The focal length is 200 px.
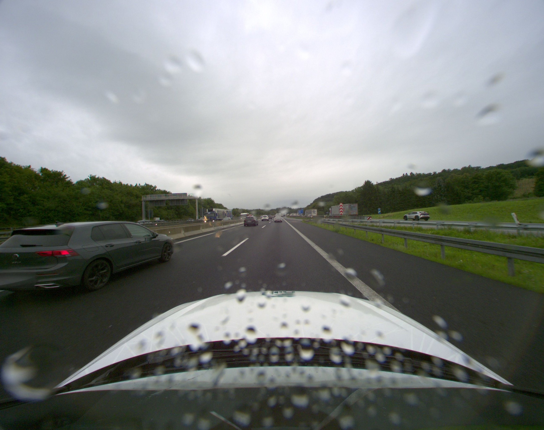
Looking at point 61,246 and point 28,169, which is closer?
point 61,246

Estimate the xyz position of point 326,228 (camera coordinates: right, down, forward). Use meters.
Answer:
(5.55, 1.54, 22.28)

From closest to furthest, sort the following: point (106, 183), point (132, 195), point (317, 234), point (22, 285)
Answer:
point (22, 285)
point (317, 234)
point (106, 183)
point (132, 195)

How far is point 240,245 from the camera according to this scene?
10.6 metres

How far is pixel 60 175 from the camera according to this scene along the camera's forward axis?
45.3 meters

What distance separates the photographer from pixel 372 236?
40.9 feet

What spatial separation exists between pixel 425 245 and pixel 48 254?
40.3 feet

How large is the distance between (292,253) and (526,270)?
20.4 ft

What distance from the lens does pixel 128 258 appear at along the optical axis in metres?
5.25

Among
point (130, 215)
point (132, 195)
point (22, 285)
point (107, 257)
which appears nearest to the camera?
point (22, 285)

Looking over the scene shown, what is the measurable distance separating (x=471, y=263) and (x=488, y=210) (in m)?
37.0

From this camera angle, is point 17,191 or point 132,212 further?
point 132,212

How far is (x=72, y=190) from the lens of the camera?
45156 millimetres

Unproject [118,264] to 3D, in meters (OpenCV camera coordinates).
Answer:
(-3.87, 1.22, 5.01)

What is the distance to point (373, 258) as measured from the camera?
22.8 feet

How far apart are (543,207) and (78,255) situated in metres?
43.3

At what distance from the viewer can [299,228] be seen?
23.2 meters

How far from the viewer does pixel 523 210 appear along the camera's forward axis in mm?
26897

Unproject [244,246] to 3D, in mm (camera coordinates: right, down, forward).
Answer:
(-1574, 1628, 10245)

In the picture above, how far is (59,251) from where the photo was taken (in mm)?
3642

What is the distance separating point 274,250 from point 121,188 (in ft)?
222

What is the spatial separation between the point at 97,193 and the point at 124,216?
9673 millimetres

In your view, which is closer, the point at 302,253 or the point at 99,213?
the point at 302,253
